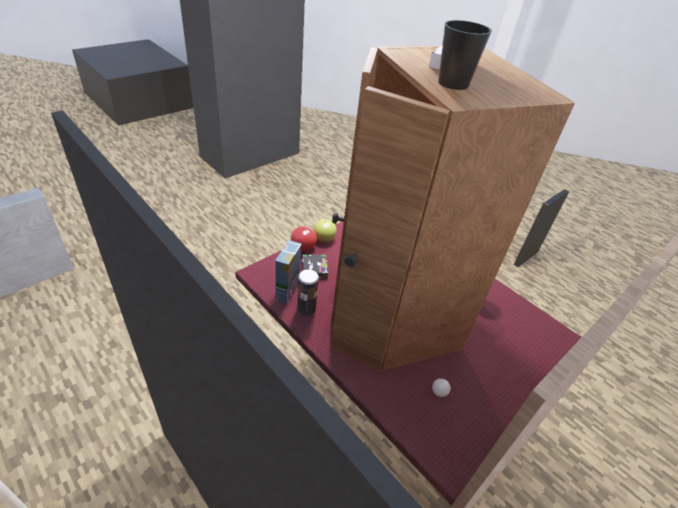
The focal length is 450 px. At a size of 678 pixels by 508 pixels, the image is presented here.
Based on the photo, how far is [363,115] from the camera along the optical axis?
74.6 cm

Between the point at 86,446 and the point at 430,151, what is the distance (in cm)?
154.5

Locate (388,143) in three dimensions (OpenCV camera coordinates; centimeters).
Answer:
(8.3, -18.6, 75.3)

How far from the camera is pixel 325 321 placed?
1242 mm

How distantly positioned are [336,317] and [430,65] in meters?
0.60

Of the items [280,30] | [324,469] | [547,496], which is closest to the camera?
[324,469]

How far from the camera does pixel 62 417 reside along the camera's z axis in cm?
160.9

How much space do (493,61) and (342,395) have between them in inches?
52.43

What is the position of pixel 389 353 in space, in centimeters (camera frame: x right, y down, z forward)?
(12.3, 24.3, 109.5)

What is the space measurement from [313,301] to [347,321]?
0.17 meters

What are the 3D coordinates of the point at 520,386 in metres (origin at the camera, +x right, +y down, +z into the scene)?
(0.463, 0.338, 1.142)

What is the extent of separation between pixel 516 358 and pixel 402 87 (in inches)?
30.20

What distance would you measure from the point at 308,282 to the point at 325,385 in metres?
0.79

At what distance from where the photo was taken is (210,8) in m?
2.19

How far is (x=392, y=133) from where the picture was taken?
0.74 m

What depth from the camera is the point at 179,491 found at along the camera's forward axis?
1.46 meters

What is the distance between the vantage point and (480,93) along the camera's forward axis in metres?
0.75

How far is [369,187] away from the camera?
824 mm

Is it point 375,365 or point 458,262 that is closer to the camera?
point 458,262

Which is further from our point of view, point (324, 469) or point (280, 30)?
point (280, 30)

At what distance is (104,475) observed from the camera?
58.24 inches

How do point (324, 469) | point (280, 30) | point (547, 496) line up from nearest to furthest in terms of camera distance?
1. point (324, 469)
2. point (547, 496)
3. point (280, 30)
